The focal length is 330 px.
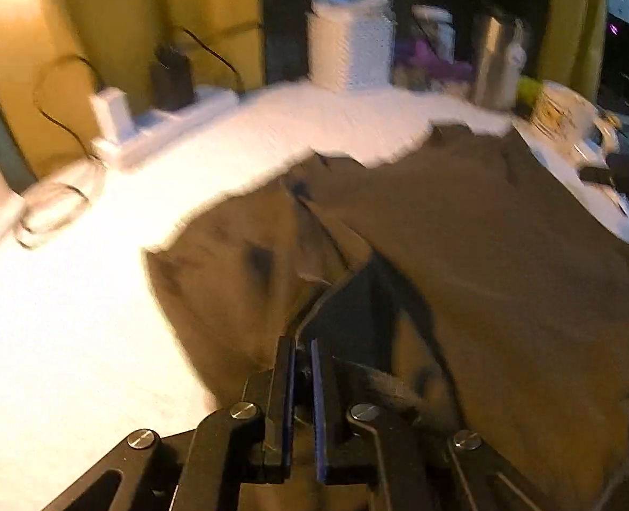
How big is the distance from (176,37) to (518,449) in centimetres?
50.1

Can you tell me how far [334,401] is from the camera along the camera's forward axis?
3.22 inches

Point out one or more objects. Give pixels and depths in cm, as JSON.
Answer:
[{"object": "white tablecloth", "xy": [55, 338], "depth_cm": 17.0}, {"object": "dark garment", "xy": [494, 253], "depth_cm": 21.0}]

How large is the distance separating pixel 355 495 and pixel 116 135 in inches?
15.17

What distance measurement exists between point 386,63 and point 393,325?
0.417 m

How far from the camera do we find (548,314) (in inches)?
6.89

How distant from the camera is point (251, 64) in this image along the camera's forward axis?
1.335 ft

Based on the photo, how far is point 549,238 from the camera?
0.215 m

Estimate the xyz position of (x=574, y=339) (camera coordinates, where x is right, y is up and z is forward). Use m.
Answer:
(0.173, -0.054, 0.163)

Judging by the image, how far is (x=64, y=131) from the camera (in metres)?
0.294

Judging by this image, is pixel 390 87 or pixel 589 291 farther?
pixel 390 87

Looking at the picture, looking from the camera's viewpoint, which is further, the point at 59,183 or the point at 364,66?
the point at 364,66

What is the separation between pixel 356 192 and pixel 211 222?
0.114m

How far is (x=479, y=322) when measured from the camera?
0.571 ft

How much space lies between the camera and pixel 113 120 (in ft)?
0.950

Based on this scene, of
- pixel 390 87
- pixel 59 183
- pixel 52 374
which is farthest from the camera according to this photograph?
pixel 390 87

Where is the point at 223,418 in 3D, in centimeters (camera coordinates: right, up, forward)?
(-2.3, -4.1, 7.3)

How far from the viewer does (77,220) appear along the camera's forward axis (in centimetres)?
25.4
